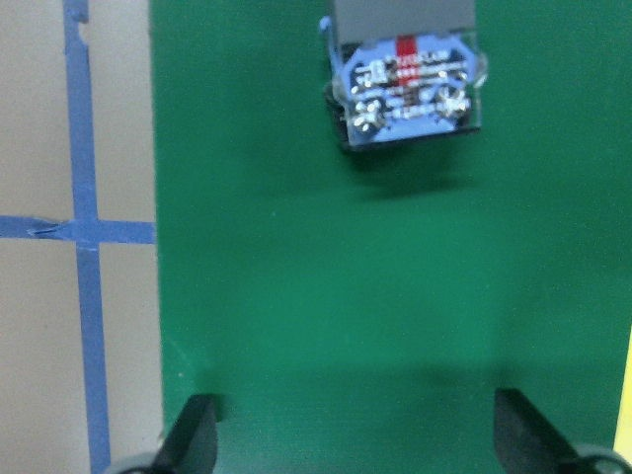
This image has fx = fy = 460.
is point 501,123 more distant from the lens than point 96,44
1: No 2: Yes
1

Pick the farther one: point 264,189 or point 9,412.
1: point 264,189 2: point 9,412
2

Find the distance between point 593,227 and the camera.
1: 0.211 m 2: 0.141 m
2

What's the camera depth reading for point 381,450?
1: 0.334 m 2: 0.152 m 3: 0.225 m 4: 0.494 m
2

